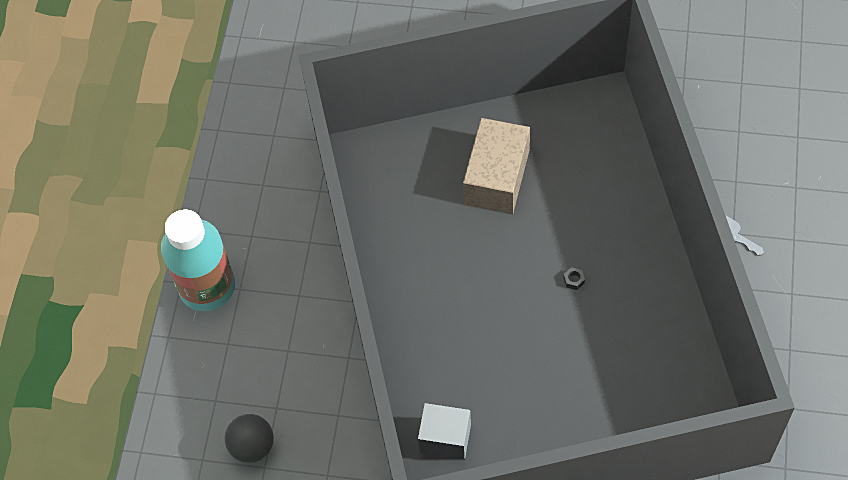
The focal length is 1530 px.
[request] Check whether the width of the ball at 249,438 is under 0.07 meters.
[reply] Yes
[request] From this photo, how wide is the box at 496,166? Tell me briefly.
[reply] The box at 496,166: about 0.05 meters.
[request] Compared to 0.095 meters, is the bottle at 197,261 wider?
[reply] No
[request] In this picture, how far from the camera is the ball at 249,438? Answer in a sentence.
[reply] The ball at 249,438 sits about 1.22 meters away.
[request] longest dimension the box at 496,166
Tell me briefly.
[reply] Looks like 0.08 meters.
